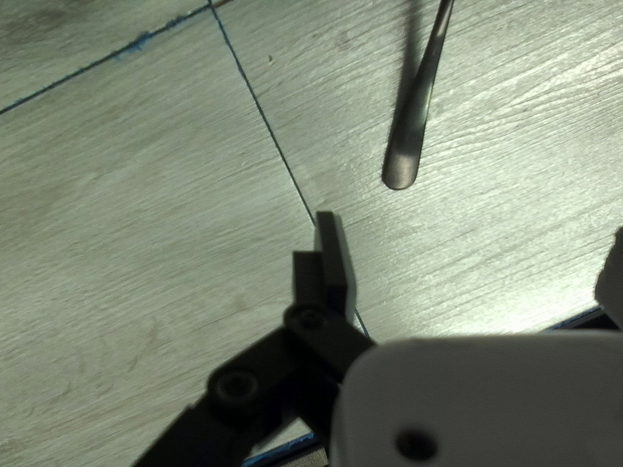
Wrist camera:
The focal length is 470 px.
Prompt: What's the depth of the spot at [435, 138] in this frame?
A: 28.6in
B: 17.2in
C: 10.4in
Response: C

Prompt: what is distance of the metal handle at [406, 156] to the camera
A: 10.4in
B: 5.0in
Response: A

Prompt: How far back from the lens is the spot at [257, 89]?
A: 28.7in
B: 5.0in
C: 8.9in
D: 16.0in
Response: C

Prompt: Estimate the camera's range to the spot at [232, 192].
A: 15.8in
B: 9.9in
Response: B

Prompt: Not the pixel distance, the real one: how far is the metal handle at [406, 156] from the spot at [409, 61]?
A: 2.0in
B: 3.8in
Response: A

